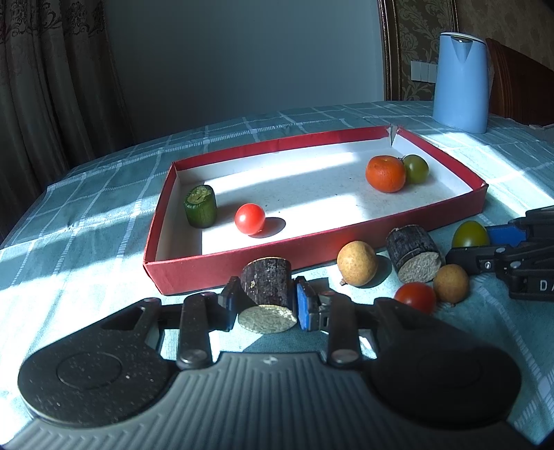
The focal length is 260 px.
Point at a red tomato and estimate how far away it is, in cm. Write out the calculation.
Position in the image: (249, 217)
Endpoints: (245, 233), (254, 204)
Apparent size = sqrt((254 - 245)**2 + (233 - 204)**2) = 30 px
Actual size ~ 2.6 cm
Depth = focal length * actual size / apparent size = 260 * 2.6 / 30 = 22.5 cm
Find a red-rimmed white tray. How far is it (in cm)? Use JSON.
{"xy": [318, 200], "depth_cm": 25.8}
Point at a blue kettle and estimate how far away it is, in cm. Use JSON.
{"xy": [460, 105], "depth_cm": 42.1}
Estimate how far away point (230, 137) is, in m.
0.469
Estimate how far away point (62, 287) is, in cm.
18.8
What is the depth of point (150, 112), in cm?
110.8
